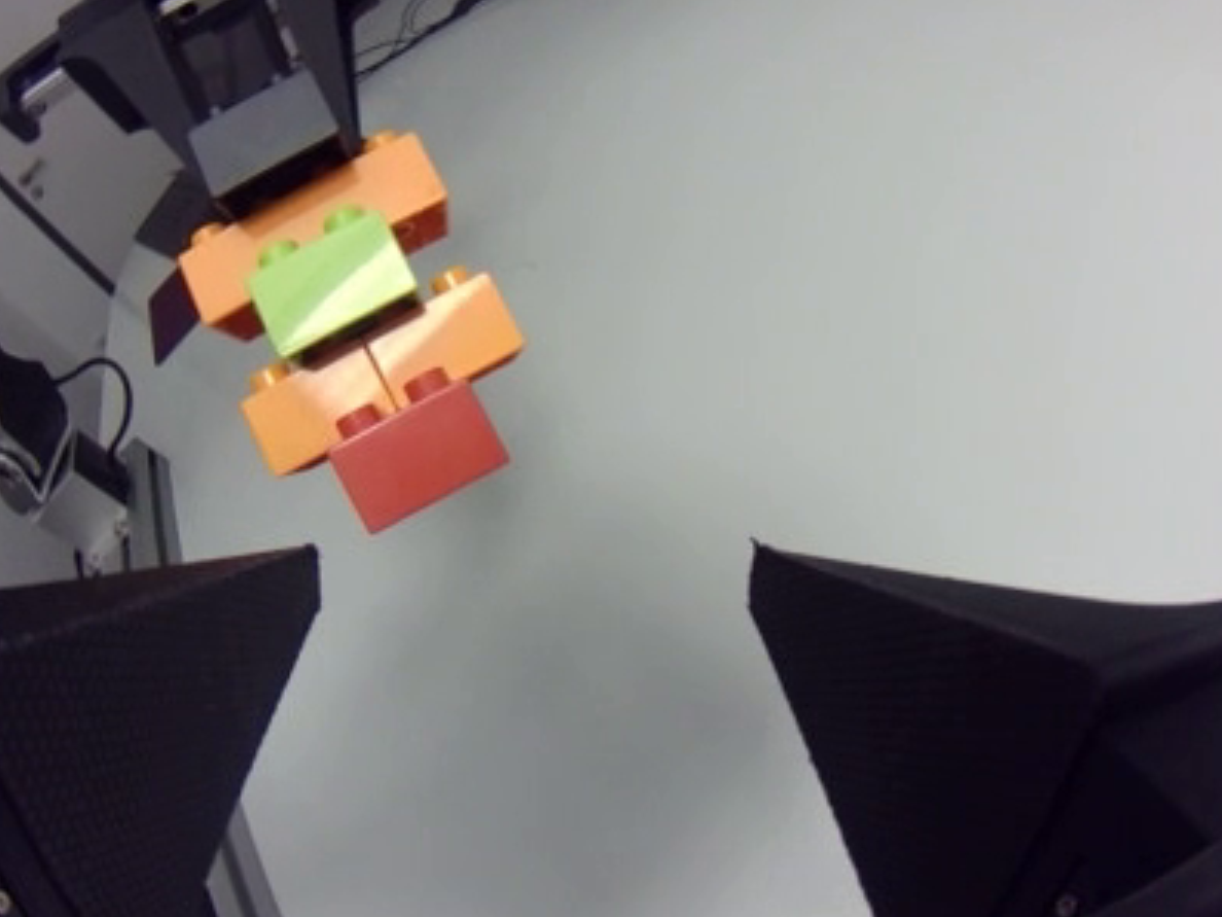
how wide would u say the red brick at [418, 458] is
approximately 1.9 centimetres

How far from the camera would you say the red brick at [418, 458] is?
approximately 13.4 centimetres

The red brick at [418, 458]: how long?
approximately 3.1 centimetres

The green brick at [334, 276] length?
approximately 3.1 centimetres

